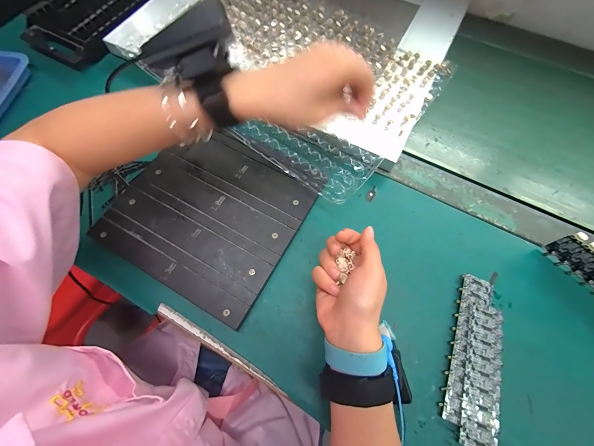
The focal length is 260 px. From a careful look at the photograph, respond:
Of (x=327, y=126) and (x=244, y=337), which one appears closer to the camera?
(x=244, y=337)

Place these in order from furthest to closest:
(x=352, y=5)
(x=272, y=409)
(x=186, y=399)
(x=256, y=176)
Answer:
(x=352, y=5), (x=272, y=409), (x=256, y=176), (x=186, y=399)

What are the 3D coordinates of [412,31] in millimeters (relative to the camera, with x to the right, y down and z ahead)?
(196, -324, 447)

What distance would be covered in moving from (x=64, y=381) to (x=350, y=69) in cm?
33.1

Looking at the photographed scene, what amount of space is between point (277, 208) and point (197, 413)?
0.787 ft

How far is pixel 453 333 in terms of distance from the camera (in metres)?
0.298

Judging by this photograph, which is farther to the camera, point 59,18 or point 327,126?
point 59,18

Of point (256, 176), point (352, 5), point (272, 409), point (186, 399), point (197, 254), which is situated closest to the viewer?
point (186, 399)

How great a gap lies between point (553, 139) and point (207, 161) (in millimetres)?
522

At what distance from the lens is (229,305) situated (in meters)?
0.302

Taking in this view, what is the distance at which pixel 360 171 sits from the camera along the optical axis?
1.115 ft

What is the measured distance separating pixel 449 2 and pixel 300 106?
0.469 m

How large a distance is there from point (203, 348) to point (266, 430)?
162 millimetres

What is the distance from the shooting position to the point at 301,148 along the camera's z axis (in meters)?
0.351

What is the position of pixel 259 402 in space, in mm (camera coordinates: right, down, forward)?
(-58, 274, 403)

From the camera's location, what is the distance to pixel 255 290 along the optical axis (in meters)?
0.308

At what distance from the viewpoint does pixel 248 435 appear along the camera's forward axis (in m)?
0.353

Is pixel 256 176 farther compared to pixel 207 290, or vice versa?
pixel 256 176

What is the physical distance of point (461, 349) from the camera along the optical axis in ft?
0.948

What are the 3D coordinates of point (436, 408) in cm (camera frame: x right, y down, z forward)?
(14.5, 19.3, 27.5)

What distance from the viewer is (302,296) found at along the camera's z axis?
320 millimetres

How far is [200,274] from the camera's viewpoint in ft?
1.035

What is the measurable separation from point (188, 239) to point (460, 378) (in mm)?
344
